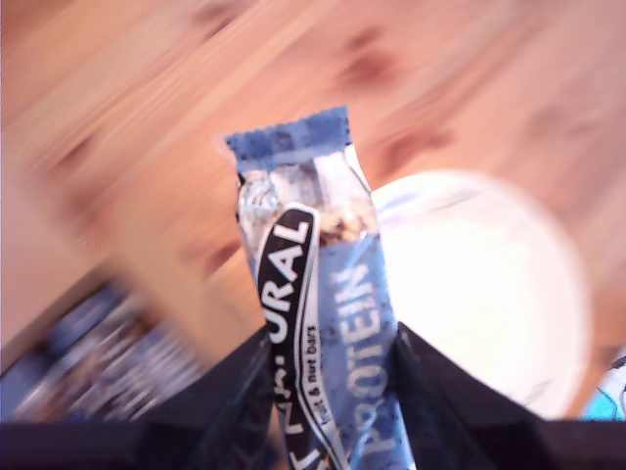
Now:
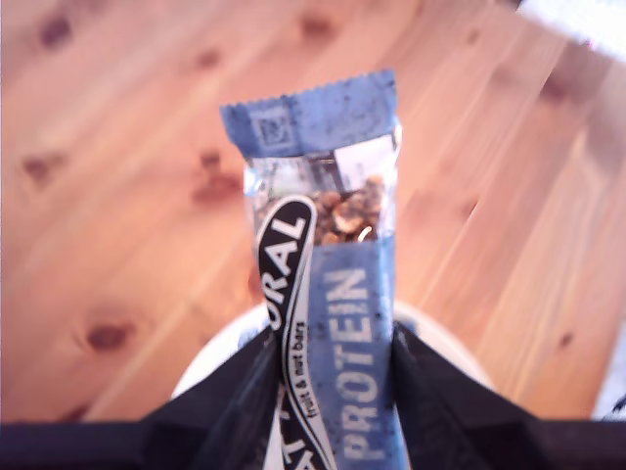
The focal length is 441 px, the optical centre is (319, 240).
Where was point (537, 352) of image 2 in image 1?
out of view
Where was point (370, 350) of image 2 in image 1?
moved
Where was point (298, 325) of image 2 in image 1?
moved
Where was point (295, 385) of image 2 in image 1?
moved
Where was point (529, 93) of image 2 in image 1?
out of view
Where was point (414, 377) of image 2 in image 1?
on the gripper
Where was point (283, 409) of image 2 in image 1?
moved
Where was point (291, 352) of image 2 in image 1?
moved
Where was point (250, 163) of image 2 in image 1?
moved
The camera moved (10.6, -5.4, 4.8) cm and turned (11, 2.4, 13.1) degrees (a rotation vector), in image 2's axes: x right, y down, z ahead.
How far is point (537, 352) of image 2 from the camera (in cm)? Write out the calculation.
Same point in image 1: out of view, so can't triangulate
Depth by eye ~ 31.0 cm
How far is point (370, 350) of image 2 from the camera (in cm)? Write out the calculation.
Same point in image 1: it moved, so can't triangulate
Depth by eye ~ 11.6 cm
